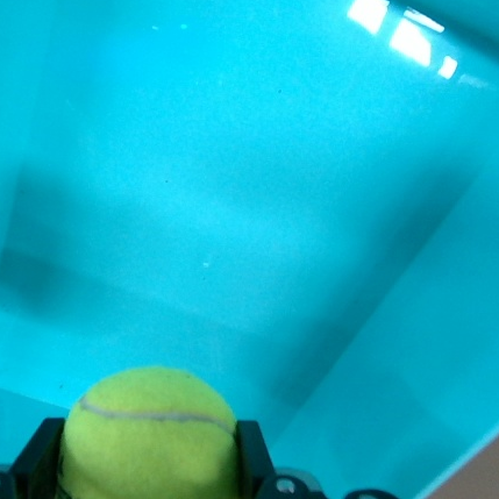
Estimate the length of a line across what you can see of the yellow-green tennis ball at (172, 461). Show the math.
True span ≈ 5.4 cm
Edge pixels: (59, 461), (236, 461)
Span in pixels = 236 − 59 = 177 px
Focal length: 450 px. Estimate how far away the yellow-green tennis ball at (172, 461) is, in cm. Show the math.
Distance from the camera = focal length × true span ÷ span in pixels = 450 × 5.4 ÷ 177 = 13.7 cm
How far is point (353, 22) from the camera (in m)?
0.203
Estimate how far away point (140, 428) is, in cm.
13.3
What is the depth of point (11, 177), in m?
0.229
